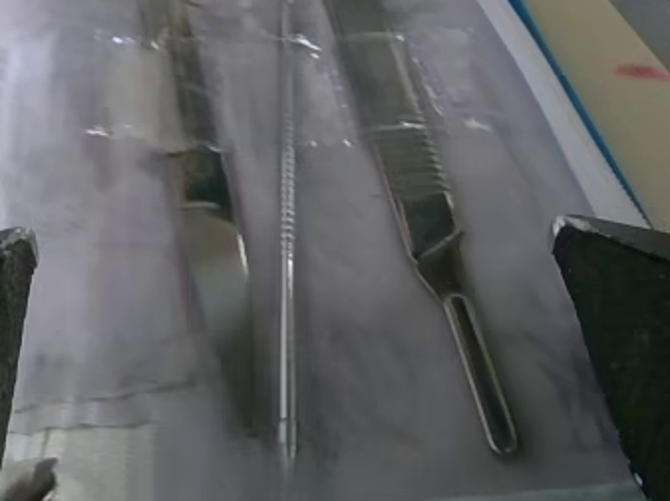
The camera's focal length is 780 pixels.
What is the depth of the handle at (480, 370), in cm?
10.4
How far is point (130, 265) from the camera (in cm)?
11.6
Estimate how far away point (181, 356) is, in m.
0.106
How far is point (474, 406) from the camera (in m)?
0.097
